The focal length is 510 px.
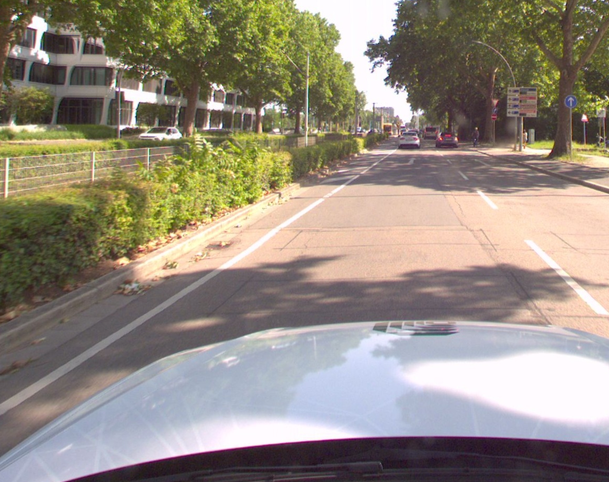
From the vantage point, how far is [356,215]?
9786mm

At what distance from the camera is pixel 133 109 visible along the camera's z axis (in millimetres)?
66789

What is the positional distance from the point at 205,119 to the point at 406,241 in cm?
7478

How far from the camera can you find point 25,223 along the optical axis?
16.2 ft

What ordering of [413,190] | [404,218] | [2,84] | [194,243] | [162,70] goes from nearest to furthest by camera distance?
1. [194,243]
2. [404,218]
3. [413,190]
4. [2,84]
5. [162,70]

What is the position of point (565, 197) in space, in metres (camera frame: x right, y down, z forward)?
(6.60, -0.95, 11.99)

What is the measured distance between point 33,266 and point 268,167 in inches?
290

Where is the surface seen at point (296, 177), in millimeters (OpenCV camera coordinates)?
(-168, -1851, 15293)

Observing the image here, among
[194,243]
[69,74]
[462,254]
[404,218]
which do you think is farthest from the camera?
[69,74]

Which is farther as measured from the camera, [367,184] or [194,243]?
[367,184]

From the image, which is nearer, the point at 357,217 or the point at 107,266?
the point at 107,266

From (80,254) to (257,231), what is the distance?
3.43 m

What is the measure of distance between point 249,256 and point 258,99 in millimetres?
74911

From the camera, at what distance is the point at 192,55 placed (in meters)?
44.7

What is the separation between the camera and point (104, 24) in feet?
94.0

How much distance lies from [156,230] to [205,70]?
162 ft

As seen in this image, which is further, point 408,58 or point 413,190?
point 408,58

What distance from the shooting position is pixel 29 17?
27160 millimetres

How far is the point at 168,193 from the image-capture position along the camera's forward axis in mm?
7523

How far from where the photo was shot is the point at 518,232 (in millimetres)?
7855

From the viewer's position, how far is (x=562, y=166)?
20797 mm

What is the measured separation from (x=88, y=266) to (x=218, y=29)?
157ft

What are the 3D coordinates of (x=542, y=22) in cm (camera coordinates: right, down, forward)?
(1204, -1072, 2260)
